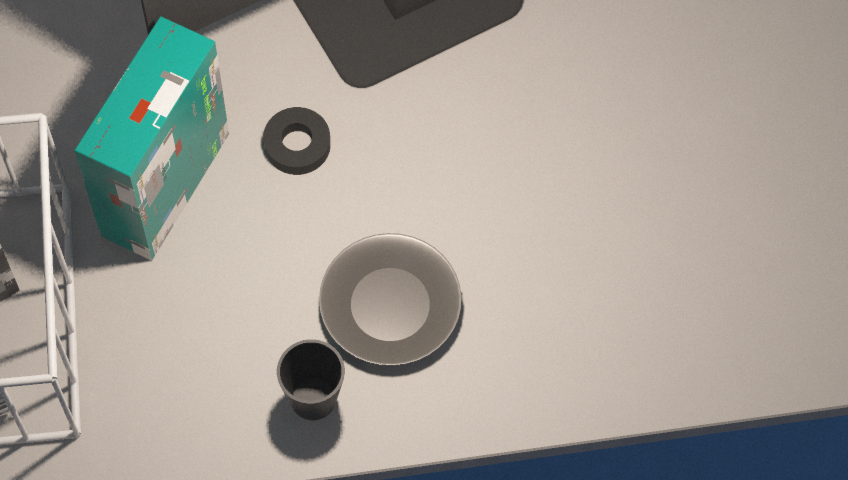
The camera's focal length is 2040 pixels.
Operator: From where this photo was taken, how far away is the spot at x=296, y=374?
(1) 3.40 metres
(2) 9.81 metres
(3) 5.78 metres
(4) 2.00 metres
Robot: 4
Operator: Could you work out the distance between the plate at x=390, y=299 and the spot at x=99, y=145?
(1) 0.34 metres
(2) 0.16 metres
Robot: 1
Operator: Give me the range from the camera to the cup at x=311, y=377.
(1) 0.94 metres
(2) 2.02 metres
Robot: 2
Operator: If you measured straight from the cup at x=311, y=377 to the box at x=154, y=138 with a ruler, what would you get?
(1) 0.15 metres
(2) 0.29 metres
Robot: 2
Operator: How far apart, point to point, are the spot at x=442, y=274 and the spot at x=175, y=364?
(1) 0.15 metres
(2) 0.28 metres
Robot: 2
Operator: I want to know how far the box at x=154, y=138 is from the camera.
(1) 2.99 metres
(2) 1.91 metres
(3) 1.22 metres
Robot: 2
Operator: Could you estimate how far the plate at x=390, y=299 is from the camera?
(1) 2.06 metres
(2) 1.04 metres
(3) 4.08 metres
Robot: 1
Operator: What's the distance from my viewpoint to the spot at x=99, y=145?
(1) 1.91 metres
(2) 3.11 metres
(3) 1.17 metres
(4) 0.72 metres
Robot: 1
